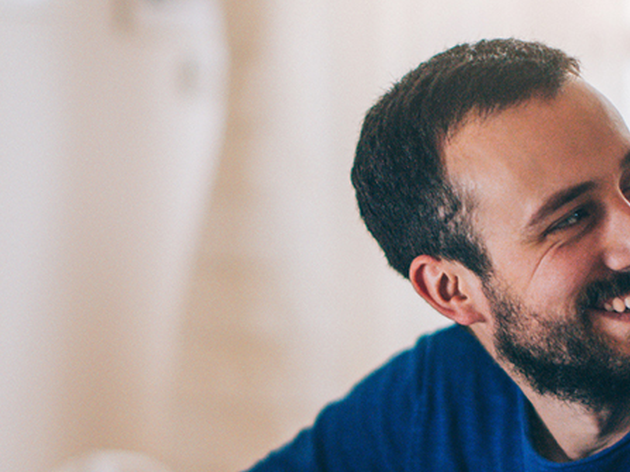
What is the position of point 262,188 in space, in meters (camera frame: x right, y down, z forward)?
(-0.11, -0.11, 2.94)

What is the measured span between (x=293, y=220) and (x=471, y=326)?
173 cm

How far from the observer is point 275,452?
1.35m

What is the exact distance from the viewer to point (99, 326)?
3.24 meters

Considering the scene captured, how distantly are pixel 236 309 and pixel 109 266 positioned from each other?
0.42 meters

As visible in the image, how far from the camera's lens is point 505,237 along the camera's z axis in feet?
3.54

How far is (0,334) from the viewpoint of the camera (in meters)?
3.10

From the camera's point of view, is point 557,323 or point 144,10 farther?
point 144,10

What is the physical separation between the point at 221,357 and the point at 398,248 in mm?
1818

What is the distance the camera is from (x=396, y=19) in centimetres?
276

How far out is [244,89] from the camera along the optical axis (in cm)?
296

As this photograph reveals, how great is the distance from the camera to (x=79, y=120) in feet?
10.5

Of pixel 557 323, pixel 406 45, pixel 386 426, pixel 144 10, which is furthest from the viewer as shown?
pixel 144 10

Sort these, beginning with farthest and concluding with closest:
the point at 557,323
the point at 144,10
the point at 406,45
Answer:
the point at 144,10 > the point at 406,45 > the point at 557,323

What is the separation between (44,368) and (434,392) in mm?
2042

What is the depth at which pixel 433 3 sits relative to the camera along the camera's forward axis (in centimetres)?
271

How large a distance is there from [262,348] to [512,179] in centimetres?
193

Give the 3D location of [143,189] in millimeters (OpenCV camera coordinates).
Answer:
(-418, -113, 3268)

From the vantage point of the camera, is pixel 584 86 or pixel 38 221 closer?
pixel 584 86

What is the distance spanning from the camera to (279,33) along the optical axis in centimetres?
293

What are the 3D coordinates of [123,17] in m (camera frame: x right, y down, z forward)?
(-0.46, -0.53, 3.24)

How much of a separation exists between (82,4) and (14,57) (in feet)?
0.69

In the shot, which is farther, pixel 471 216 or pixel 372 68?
pixel 372 68
